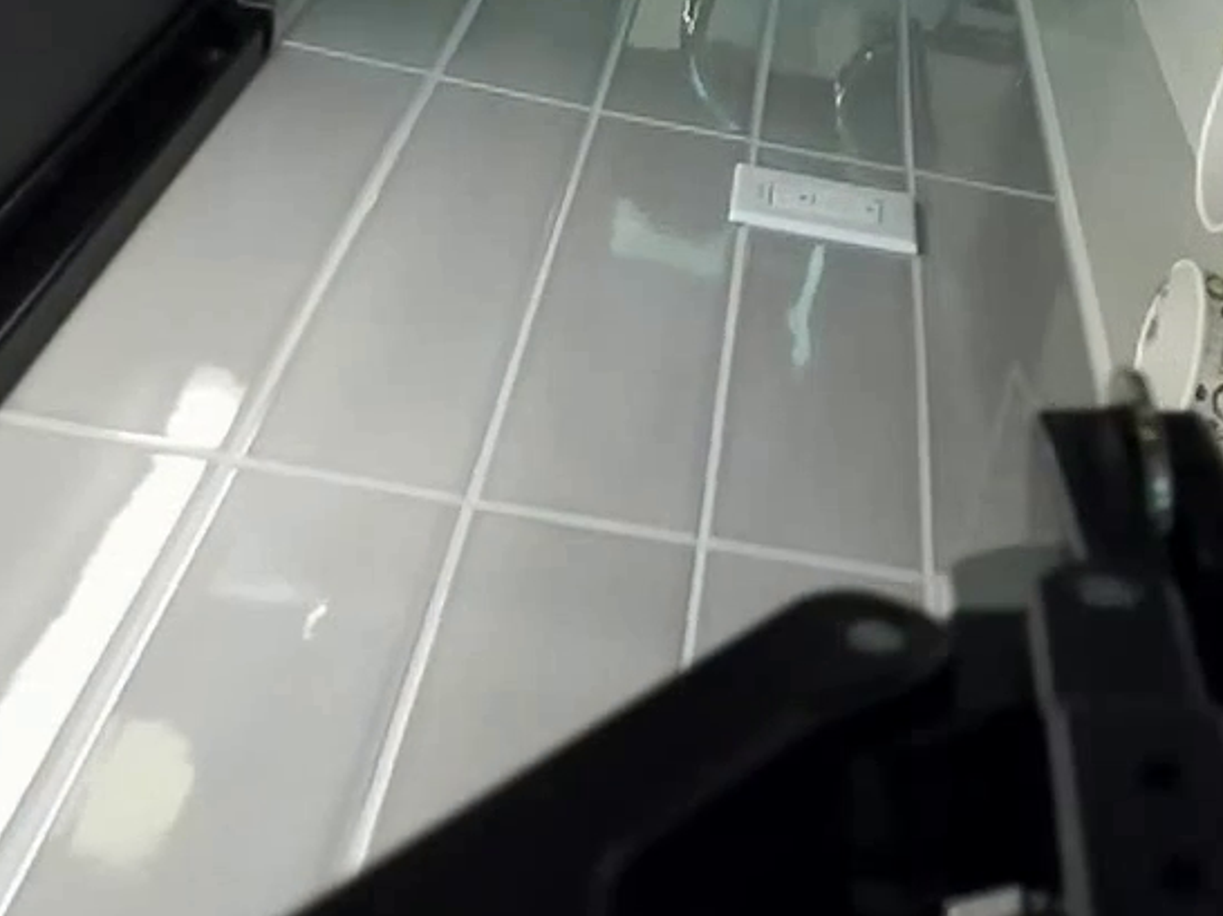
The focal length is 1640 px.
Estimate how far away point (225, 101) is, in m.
0.932
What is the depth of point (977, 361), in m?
0.889
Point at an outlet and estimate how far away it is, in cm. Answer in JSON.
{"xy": [789, 202], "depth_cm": 99.8}
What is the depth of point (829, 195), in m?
1.011
